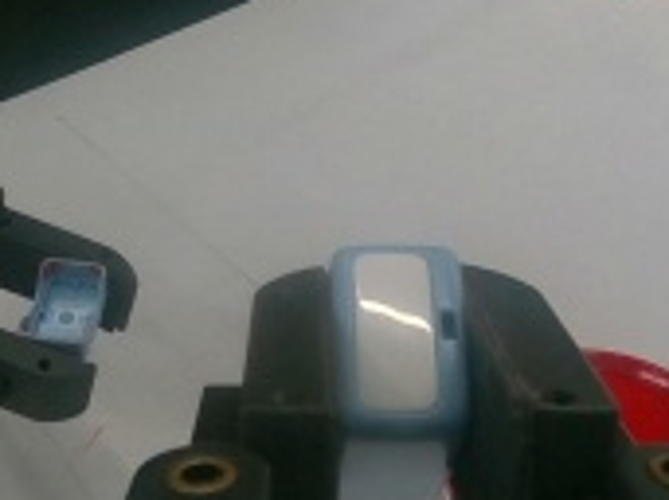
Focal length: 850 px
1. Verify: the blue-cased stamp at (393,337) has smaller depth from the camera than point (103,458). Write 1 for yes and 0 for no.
1
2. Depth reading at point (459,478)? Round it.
Along the camera's viewing axis, point (459,478) is 4 inches out.
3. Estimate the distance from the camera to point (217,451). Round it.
The camera sees point (217,451) at a depth of 3 inches.
